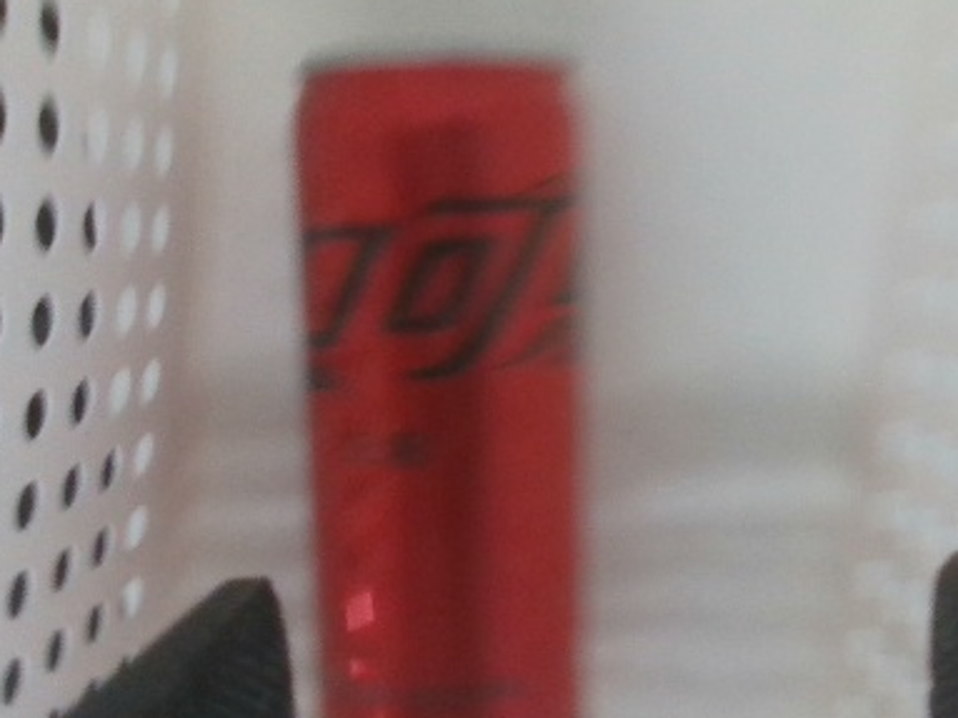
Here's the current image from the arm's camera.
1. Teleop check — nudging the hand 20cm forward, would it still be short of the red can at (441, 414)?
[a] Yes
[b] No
b
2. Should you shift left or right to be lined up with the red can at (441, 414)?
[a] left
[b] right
a
